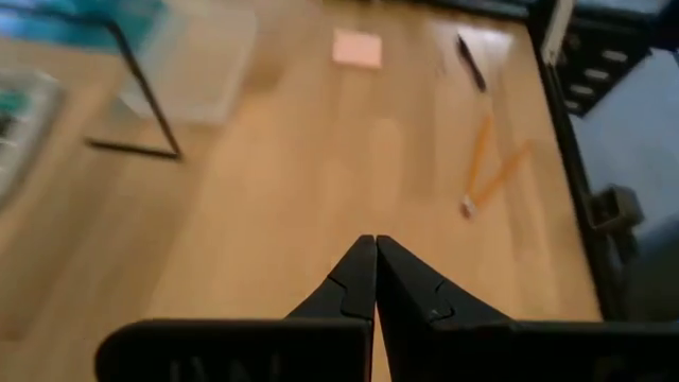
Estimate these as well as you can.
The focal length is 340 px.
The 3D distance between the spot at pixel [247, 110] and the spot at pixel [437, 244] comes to 30.1 cm.
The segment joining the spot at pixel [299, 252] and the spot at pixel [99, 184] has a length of 24.1 cm.
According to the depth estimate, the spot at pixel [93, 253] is 34.6 cm from the camera.
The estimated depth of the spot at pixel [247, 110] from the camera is 46.5 cm.
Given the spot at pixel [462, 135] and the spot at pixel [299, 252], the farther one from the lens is the spot at pixel [462, 135].
